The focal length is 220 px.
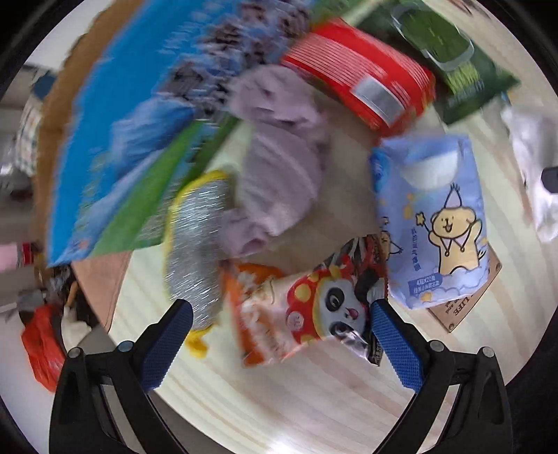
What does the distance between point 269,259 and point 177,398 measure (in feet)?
0.64

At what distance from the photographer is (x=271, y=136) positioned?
0.11m

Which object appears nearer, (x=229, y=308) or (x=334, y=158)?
(x=334, y=158)

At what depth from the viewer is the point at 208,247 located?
0.13 meters

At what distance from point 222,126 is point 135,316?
7.36 inches

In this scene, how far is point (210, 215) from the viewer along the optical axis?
4.93 inches

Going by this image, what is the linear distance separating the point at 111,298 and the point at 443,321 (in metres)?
0.30

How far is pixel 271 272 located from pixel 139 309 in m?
0.14

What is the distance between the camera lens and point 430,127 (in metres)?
0.10

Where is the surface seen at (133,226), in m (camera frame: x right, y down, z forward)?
(-0.101, -0.008, 0.120)

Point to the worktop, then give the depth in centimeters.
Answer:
[296,402], 12.8 centimeters

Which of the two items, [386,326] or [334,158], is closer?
[386,326]

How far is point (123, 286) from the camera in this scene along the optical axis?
166 millimetres

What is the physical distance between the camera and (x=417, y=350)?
6.1cm

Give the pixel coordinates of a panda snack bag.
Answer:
(300, 314)

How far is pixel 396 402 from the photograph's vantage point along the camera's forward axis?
110mm

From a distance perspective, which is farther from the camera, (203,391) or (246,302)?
(203,391)

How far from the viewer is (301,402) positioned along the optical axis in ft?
0.42

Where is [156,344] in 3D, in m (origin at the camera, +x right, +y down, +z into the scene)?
(-0.049, 0.042, 0.066)
